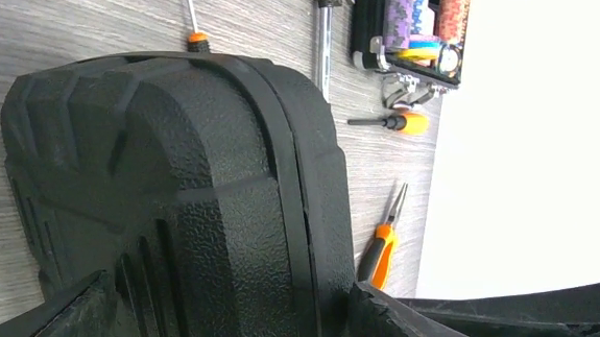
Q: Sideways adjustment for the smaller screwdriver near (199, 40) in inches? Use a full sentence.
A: Relative to the jaws, the side-to-side position of the smaller screwdriver near (199, 40) is 0.8 in to the left.
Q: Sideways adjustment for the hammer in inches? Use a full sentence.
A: Relative to the jaws, the side-to-side position of the hammer is 3.1 in to the right.
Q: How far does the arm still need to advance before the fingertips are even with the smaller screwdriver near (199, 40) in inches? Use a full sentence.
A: Looking down the gripper's axis, the fingertips are behind the smaller screwdriver near (199, 40) by 6.9 in.
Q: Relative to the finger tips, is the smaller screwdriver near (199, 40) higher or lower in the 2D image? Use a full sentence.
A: In the 2D image, the smaller screwdriver near (199, 40) appears higher than the finger tips.
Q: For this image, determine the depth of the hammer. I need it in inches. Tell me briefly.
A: The camera is separated from the hammer by 14.5 in.
